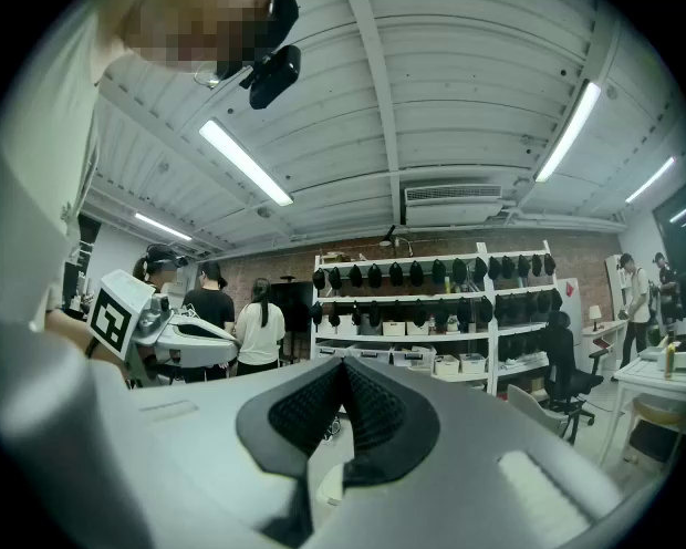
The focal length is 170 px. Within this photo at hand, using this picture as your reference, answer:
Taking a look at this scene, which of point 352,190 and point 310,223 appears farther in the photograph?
point 310,223

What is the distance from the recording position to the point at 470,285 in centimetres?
176.7

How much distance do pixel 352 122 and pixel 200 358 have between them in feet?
5.819

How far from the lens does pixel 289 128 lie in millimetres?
1229

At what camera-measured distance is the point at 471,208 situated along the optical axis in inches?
66.99

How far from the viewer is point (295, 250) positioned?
307.8cm

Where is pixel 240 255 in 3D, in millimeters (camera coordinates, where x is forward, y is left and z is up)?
(3509, 2354, 452)

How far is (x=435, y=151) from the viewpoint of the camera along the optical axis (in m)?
1.350

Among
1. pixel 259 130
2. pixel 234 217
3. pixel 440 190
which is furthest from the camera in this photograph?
pixel 234 217

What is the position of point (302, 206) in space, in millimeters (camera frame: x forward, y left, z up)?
(2477, 629, 1062)

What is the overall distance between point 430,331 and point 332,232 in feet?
6.745

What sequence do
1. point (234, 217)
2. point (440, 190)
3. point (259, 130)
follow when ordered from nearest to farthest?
1. point (259, 130)
2. point (440, 190)
3. point (234, 217)

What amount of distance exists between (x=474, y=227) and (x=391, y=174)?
146.3cm

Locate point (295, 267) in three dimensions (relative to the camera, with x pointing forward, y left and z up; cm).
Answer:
(296.7, 85.0, 13.1)

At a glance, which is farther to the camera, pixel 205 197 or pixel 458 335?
pixel 205 197

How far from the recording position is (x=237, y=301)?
10.701 ft

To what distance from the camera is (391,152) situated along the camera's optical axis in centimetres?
130.8

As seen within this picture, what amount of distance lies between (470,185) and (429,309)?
1.504m

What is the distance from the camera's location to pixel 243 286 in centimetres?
331.1

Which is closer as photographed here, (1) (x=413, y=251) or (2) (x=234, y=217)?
(1) (x=413, y=251)

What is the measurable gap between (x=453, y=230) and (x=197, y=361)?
9.282ft

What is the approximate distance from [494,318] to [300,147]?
2572mm

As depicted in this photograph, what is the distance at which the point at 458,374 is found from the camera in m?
1.307
